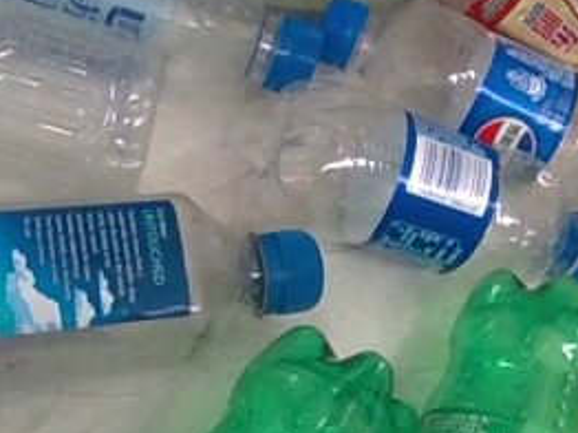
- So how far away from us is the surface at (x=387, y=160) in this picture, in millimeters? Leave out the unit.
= 322
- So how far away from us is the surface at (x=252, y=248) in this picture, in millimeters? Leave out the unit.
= 306
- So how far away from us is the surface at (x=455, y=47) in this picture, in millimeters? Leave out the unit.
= 368
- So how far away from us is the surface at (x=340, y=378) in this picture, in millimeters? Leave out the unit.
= 275
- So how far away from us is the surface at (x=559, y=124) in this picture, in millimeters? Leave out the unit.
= 361
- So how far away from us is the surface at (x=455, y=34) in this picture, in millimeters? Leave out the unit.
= 372
